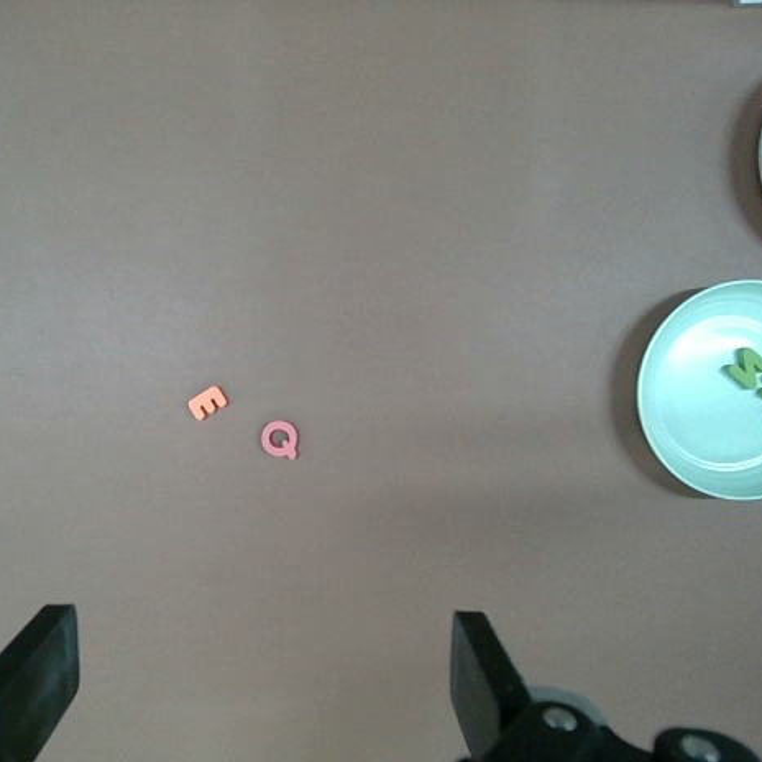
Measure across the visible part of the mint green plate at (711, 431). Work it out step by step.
Physical size ≈ 19.5 cm
Edge pixels: (731, 283), (731, 498)
Size in pixels = 498 - 283 = 215 px
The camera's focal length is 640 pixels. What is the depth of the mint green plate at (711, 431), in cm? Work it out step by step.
Distance = focal length · physical size / size in pixels = 640 · 19.5 / 215 = 58.0 cm
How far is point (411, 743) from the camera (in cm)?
60.6
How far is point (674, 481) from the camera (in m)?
0.596
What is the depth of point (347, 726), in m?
0.605
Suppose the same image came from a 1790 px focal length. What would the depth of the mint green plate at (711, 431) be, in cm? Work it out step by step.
Distance = focal length · physical size / size in pixels = 1790 · 19.5 / 215 = 162.3 cm
